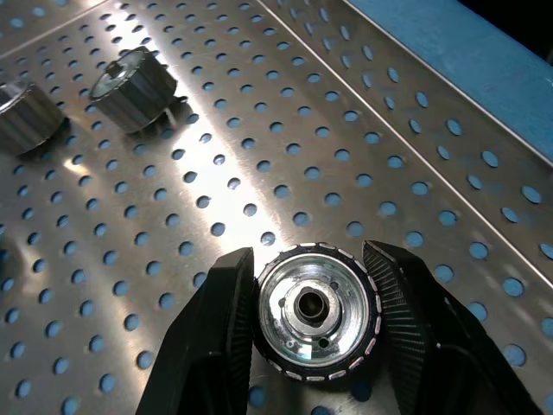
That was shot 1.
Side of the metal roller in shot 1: left.
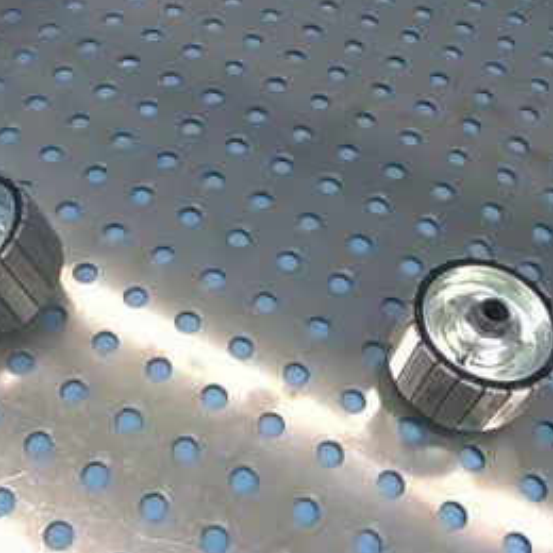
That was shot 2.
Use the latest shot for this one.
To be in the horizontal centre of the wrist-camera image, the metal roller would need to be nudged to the left.
